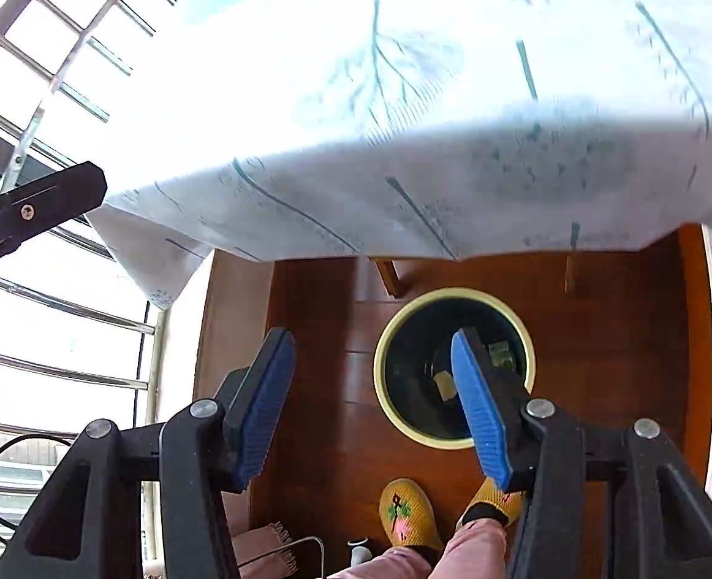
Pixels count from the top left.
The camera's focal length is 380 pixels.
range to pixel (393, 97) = 15.9 cm
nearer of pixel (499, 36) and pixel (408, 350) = pixel (499, 36)
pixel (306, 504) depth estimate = 81.1 cm
